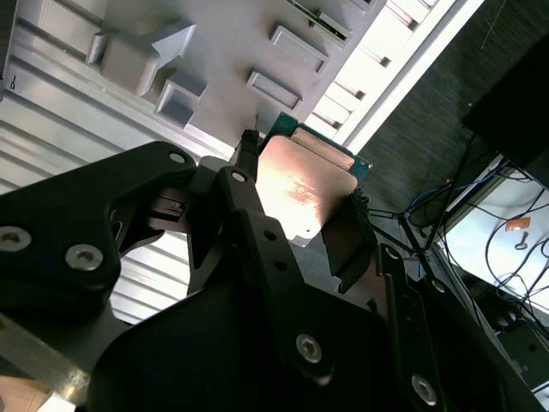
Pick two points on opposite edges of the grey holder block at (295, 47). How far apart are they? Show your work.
Real span ≈ 5.6 cm
Opposite edges: (274, 33), (324, 67)
Apparent span = sqrt((324 - 274)^2 + (67 - 33)^2) = 60 px
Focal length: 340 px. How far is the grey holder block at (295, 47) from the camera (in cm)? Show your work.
Distance = focal length * real span / apparent span = 340 * 5.6 / 60 = 31.7 cm
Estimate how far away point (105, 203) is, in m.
0.08
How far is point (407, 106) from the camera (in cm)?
122.7
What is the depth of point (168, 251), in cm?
48.2
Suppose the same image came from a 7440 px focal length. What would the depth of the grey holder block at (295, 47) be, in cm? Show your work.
Distance = focal length * real span / apparent span = 7440 * 5.6 / 60 = 694.4 cm
